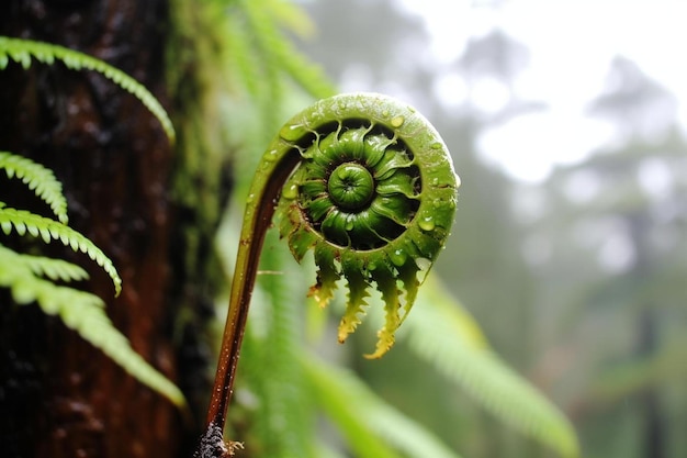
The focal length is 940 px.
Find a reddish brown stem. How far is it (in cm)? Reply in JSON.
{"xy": [245, 286], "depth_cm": 28.5}
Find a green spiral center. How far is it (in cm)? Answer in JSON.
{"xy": [351, 186], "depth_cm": 28.3}
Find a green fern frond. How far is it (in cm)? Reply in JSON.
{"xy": [55, 269], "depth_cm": 29.4}
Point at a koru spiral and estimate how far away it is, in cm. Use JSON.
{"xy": [344, 219], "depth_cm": 28.5}
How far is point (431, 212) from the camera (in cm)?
27.6
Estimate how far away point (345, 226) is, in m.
0.28
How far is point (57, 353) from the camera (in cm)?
37.6
